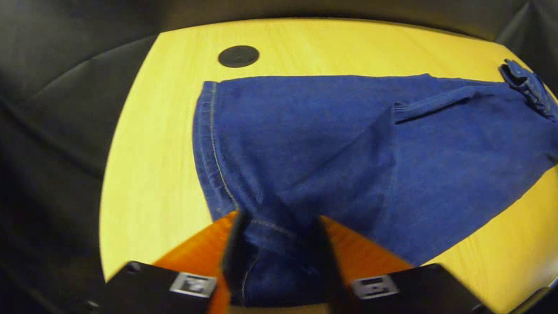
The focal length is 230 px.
> Of pixel 223,261 and the yellow wooden table at 151,170, which lies nearer to the camera?
pixel 223,261
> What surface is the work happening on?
It's a light yellow wood-look tabletop.
> Under 4 cm from the camera, pixel 169,264?
no
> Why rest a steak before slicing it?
Resting helps it hold on to more of its juices when cut.
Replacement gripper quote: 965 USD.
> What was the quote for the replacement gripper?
It was 965 USD.
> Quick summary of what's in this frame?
A blue denim garment, apparently jeans, is spread out in front of a gripper with orange and black fingers, with dark material around the edges.
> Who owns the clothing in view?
Can't tell from the photo who owns it.
